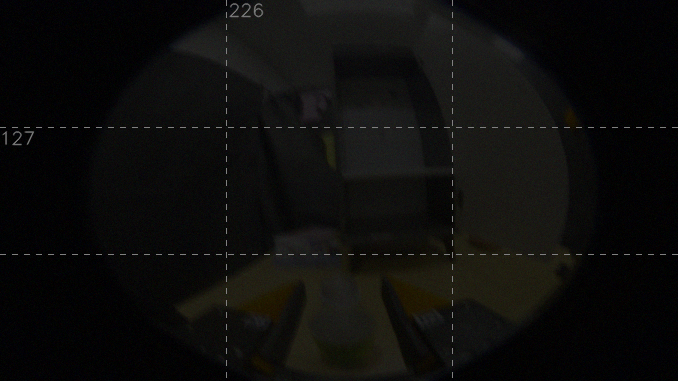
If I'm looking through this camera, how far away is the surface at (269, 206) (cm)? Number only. 112.8
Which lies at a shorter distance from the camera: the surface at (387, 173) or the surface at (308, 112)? surface at (387, 173)
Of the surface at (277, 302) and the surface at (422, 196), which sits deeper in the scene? surface at (422, 196)
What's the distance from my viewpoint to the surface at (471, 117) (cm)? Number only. 29.9
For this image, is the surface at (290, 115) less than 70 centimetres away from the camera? nope
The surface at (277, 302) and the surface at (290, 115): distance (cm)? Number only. 141.6
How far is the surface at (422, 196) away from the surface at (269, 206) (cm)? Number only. 97.6
